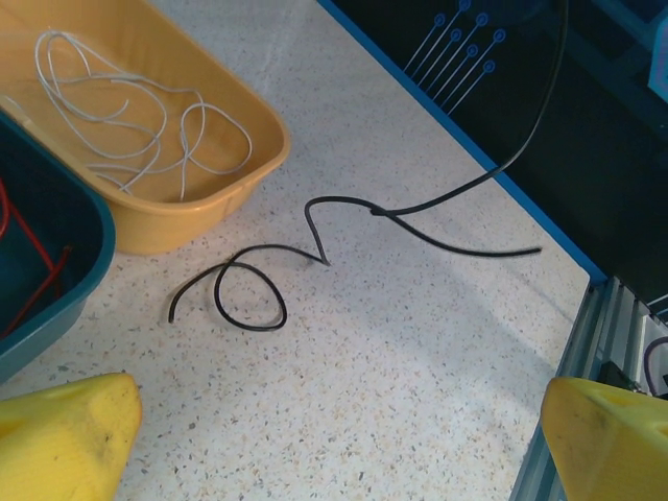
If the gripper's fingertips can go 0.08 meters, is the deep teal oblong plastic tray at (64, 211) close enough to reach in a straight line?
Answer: no
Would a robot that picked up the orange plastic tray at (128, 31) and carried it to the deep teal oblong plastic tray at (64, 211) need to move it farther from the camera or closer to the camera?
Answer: closer
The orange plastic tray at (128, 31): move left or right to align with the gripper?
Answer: right
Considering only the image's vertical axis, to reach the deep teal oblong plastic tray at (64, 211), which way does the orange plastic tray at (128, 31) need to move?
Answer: down
